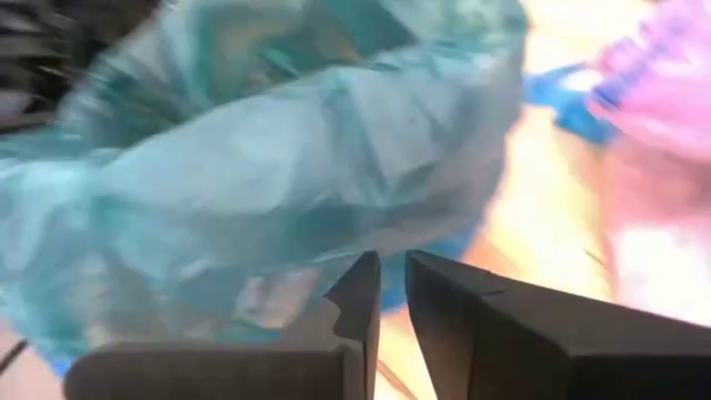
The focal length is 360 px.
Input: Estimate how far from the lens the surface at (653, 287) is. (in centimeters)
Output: 27.1 cm.
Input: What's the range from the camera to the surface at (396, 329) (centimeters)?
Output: Roughly 34.5 cm from the viewpoint.
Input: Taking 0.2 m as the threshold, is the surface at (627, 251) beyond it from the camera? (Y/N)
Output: Y.
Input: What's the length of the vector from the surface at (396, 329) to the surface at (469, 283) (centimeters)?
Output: Estimated: 29.8 cm.
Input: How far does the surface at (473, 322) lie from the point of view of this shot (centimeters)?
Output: 6.6 cm, roughly.
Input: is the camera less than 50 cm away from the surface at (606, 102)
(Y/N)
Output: Y.
